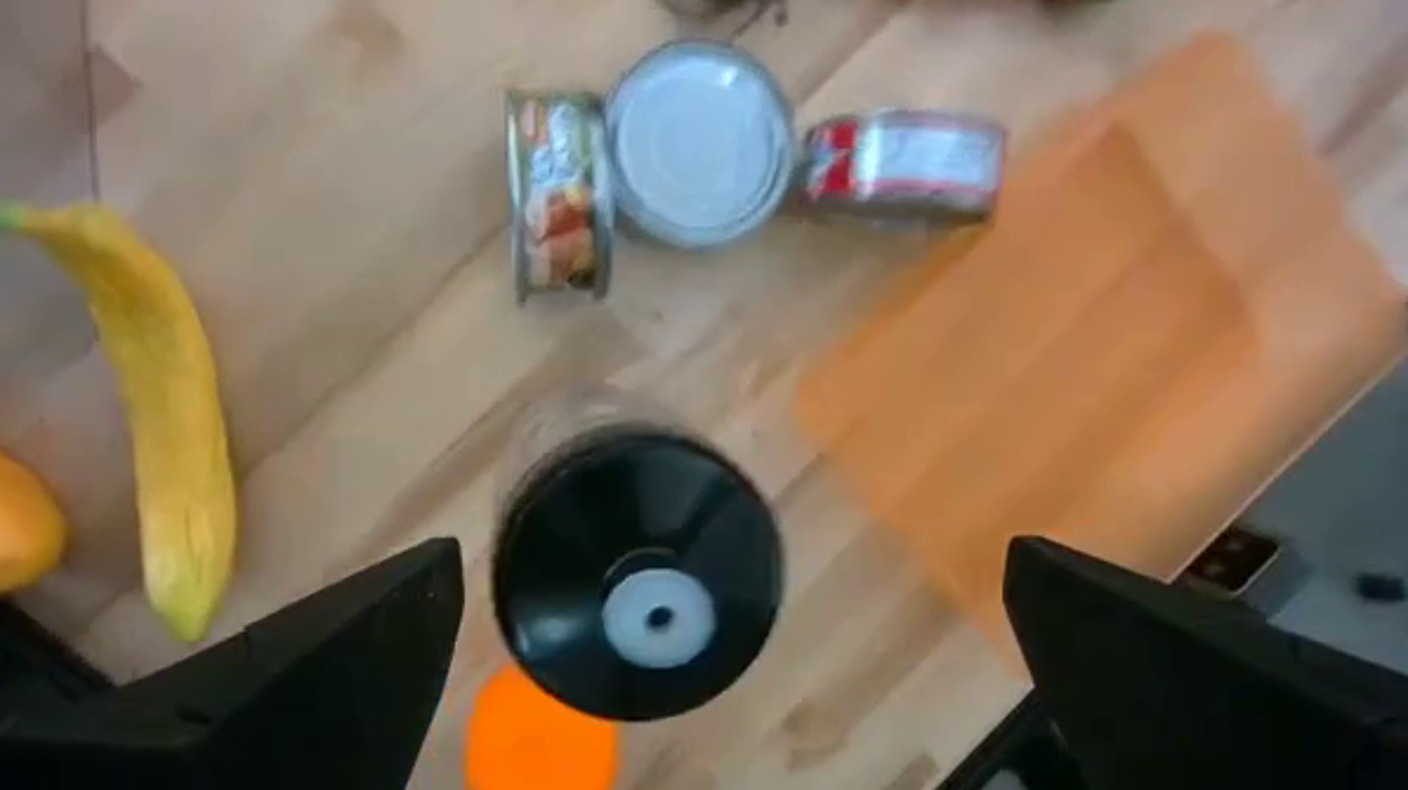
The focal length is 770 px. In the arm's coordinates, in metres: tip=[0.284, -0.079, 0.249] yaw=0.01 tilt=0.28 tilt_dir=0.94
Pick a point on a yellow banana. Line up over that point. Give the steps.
Yellow banana: pixel (140, 307)
Where the gripper would land: (674, 491)
Offset right in the picture: about -0.182 m
Offset up in the picture: about 0.045 m
Picture right, in the arm's axes = (cos(yaw), sin(yaw)) = (cos(0.01), sin(0.01)) = (1.000, 0.010)
Picture up, in the arm's axes = (-sin(yaw), cos(yaw)) = (-0.010, 1.000)
Move = offset right * picture right + offset up * picture up = -0.182 * (1.000, 0.010) + 0.045 * (-0.010, 1.000) = (-0.182, 0.043) m
Target = tip + move = (0.284, -0.079) + (-0.182, 0.043) = (0.102, -0.036) m
Length of the move = sqrt((-0.182)^2 + 0.043^2) = 0.187 m
Lined up to begin with (within 0.02 m)? 0.187 >= 0.02, so no
